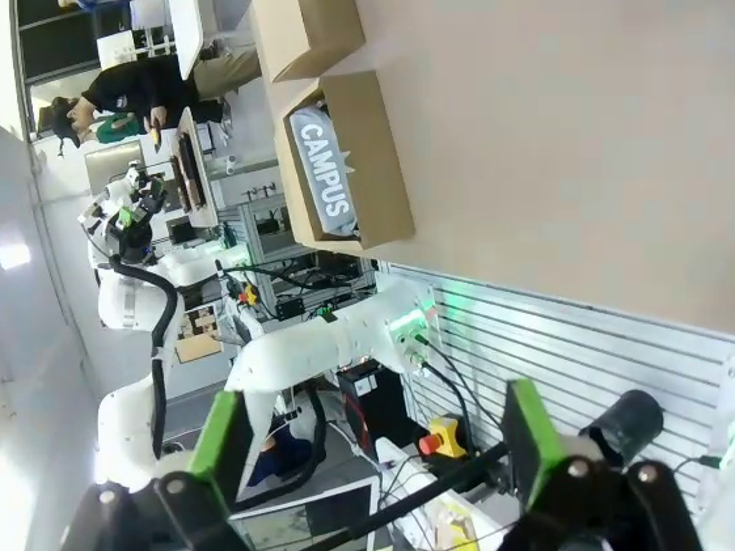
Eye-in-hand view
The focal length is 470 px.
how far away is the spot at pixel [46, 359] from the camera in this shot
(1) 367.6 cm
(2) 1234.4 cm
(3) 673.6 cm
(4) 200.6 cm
1
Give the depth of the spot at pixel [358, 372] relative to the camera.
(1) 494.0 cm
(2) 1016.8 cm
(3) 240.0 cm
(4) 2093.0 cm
3
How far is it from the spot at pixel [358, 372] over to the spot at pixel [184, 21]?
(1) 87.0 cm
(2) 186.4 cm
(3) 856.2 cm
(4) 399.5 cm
2
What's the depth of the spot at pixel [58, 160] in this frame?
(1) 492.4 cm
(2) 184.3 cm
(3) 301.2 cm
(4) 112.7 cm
1
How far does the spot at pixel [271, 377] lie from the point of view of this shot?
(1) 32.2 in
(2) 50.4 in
1
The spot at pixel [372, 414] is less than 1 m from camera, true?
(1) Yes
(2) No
2
